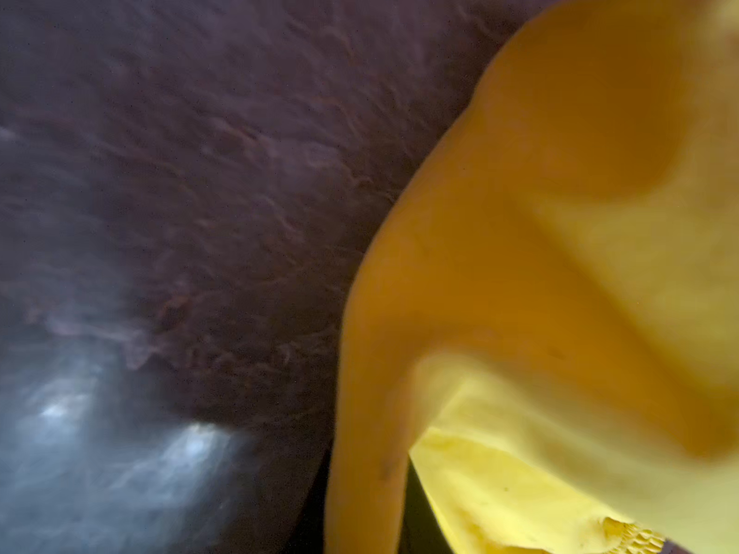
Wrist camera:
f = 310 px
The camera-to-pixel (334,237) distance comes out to 0.078 m.
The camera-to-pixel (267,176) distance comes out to 0.066 m.
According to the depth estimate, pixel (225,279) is 0.070 m from the camera.
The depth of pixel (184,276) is 0.066 m.
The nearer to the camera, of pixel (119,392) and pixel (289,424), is pixel (119,392).
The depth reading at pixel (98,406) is 0.068 m.
